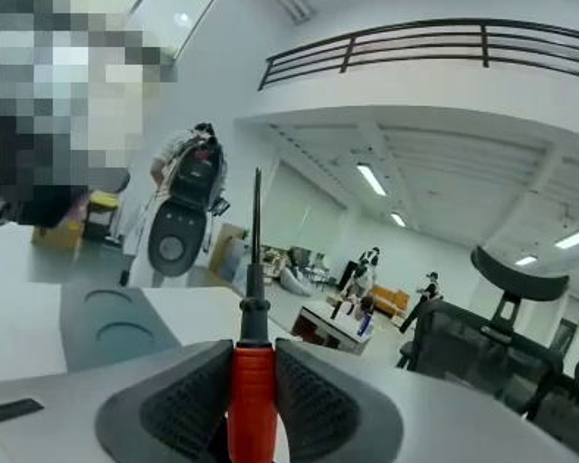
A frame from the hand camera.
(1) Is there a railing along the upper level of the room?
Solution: Yes, a dark railing runs along the balcony up there.
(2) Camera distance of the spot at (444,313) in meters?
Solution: About 0.63 metres
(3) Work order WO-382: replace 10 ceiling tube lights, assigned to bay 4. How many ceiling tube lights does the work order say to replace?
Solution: It says to replace 10 ceiling tube lights.
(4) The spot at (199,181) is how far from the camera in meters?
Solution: About 1.28 metres
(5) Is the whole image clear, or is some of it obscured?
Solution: The upper left corner is pixelated, while the rest is viewable but a bit soft.
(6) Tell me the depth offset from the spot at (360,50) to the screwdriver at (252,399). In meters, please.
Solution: About -2.02 metres
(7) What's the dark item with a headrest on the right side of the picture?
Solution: It's a black office chair.
